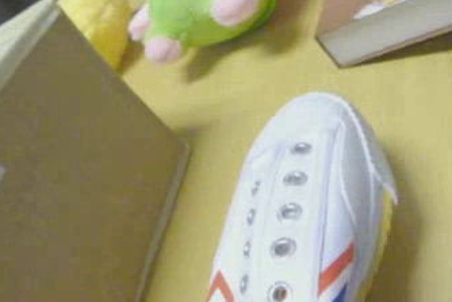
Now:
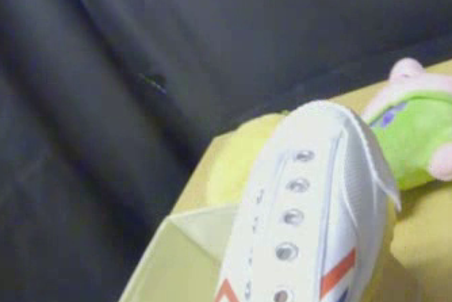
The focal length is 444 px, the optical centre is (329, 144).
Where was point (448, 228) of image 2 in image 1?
[235, 88]
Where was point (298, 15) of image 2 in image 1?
out of view
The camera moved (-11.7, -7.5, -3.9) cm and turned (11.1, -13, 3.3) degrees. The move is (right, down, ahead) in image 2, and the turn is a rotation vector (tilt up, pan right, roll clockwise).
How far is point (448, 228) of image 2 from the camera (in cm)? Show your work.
Same point in image 1: (235, 88)
Lens distortion: too large to triangulate
Depth by eye ≈ 43.3 cm
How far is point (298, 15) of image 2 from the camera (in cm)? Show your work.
Same point in image 1: out of view, so can't triangulate
Depth by eye ≈ 83.3 cm
